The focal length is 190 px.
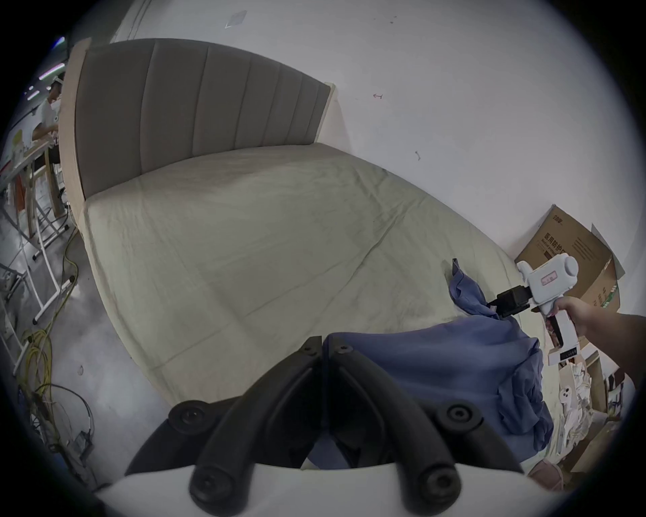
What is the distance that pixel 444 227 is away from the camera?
58.2cm

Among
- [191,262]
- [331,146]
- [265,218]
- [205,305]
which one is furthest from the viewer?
[331,146]

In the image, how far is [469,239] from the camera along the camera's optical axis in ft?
2.06

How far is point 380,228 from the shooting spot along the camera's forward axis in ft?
1.29

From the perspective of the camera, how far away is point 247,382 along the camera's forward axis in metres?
0.13

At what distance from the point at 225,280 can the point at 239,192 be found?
8.53 inches

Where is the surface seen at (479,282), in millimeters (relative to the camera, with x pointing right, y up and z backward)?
(406, -59, -389)

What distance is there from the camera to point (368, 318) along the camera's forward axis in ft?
0.71

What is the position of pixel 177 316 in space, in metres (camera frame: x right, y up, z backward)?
(-0.143, -0.056, -0.147)

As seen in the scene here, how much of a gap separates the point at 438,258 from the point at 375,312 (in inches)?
10.53

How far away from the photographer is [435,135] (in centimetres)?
76.9

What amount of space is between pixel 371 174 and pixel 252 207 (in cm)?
61.4

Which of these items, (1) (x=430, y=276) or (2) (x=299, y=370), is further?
(1) (x=430, y=276)

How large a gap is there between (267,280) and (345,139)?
108.4cm

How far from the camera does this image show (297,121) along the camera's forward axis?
734 mm

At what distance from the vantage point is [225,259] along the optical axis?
0.709ft

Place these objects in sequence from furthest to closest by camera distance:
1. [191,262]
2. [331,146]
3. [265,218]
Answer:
[331,146] > [265,218] > [191,262]

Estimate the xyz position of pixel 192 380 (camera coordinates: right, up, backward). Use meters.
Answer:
(-0.109, -0.101, -0.114)

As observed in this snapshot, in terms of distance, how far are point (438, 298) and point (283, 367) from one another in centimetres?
29.9

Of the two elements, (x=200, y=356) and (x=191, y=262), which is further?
(x=191, y=262)

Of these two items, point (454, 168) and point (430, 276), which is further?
point (454, 168)

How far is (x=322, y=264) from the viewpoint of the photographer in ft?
0.85

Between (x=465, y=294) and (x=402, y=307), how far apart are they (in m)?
0.18
